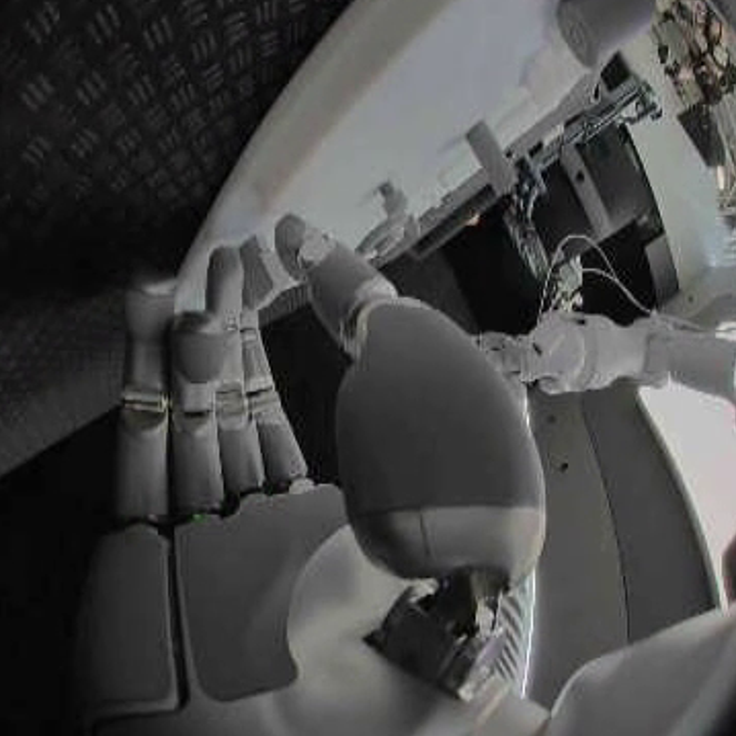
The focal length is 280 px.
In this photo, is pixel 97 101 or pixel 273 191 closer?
pixel 97 101

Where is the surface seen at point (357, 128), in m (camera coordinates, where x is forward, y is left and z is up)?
(0.069, 0.001, 0.056)

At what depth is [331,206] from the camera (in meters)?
0.11

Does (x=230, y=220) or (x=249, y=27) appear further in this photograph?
(x=230, y=220)

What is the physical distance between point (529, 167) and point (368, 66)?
1218 millimetres

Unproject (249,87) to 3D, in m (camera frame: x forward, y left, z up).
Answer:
(0.054, 0.030, 0.061)

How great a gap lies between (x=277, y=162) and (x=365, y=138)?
30 millimetres

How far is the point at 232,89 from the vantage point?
0.05 m

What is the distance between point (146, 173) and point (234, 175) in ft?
0.09

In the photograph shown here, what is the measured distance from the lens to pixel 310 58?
5.5cm

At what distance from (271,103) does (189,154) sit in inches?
1.12

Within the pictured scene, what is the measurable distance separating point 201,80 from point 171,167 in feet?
0.08

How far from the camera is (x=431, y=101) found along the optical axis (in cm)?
8.0

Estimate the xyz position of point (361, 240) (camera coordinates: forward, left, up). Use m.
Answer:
(0.278, 0.004, 0.106)

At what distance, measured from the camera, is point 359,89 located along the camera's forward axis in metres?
0.06

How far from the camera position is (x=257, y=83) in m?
0.05

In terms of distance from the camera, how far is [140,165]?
4.7 cm

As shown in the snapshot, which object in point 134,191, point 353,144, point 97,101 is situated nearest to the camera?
point 97,101

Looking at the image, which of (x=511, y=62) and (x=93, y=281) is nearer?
(x=93, y=281)

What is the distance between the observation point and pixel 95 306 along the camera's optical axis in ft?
0.24

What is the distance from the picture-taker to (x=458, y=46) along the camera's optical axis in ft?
0.20

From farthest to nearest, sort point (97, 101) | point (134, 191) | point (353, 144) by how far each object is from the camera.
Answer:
1. point (353, 144)
2. point (134, 191)
3. point (97, 101)

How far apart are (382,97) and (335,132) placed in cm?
1.6
